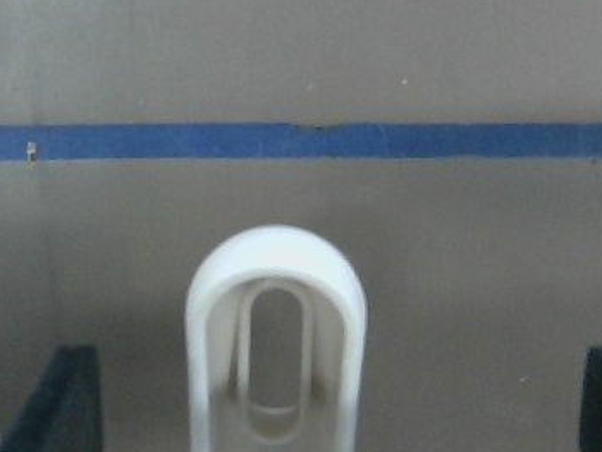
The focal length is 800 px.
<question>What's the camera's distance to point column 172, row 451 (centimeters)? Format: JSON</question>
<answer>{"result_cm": 24}</answer>
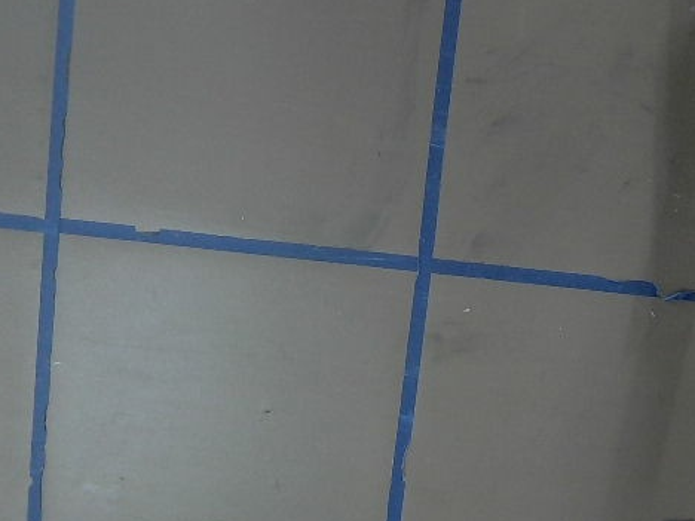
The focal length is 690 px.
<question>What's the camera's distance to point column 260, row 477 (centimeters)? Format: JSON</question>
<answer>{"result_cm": 47}</answer>
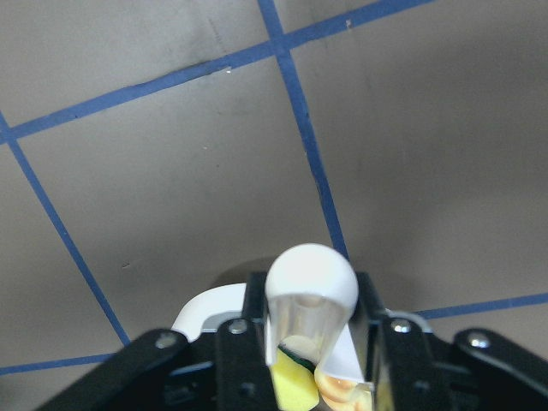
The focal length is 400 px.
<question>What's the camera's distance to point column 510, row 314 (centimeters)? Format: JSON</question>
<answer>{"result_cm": 32}</answer>
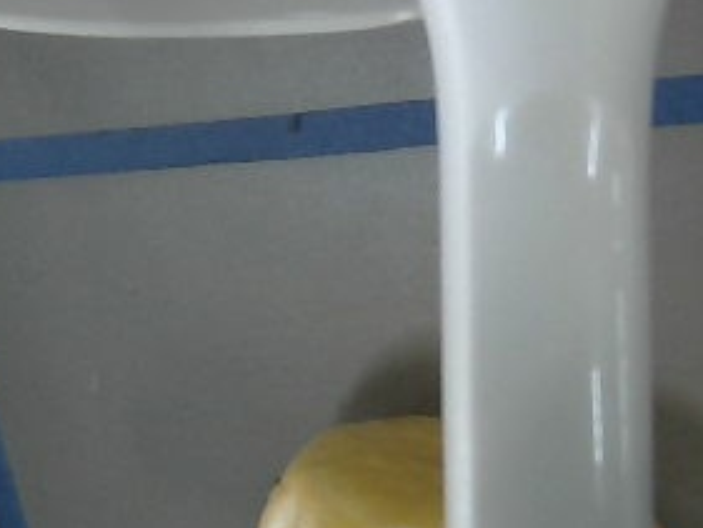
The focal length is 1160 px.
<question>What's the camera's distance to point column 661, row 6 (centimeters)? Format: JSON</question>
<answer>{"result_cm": 12}</answer>
